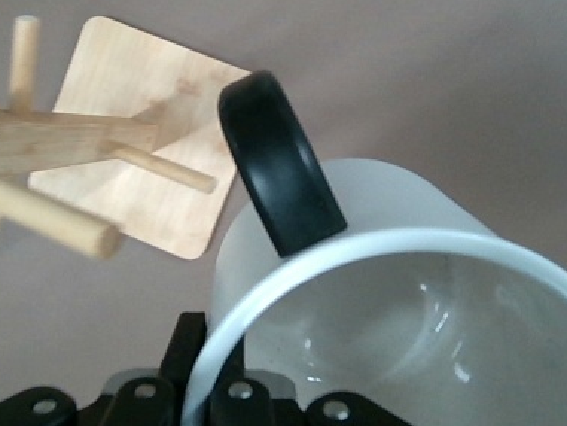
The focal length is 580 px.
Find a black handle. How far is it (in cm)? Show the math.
Position in the image: (279, 164)
Endpoints: (238, 82), (314, 243)
Apparent size = √((314 − 238)² + (243 − 82)²) = 178 px
Physical size ≈ 3.7 cm
Depth = focal length × physical size / apparent size = 580 × 3.7 / 178 = 12.1 cm
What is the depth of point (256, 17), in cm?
47.2
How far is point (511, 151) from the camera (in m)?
0.453
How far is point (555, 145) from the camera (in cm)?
44.9
